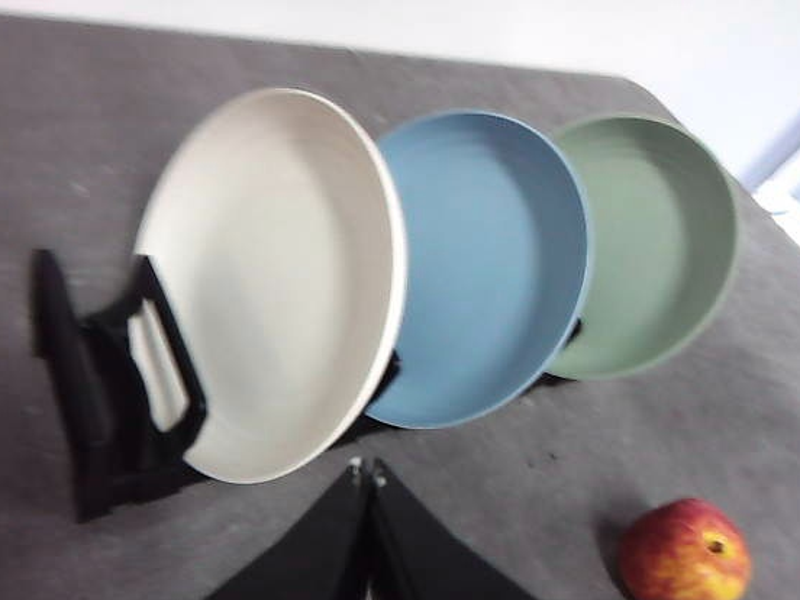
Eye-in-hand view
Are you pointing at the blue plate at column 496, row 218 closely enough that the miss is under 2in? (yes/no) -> no
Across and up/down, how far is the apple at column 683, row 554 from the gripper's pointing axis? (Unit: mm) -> right: 190mm, down: 184mm
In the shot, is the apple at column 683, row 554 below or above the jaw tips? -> below
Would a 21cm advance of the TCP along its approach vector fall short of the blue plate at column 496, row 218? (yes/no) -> yes
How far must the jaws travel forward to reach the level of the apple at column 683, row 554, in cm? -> 21.5cm
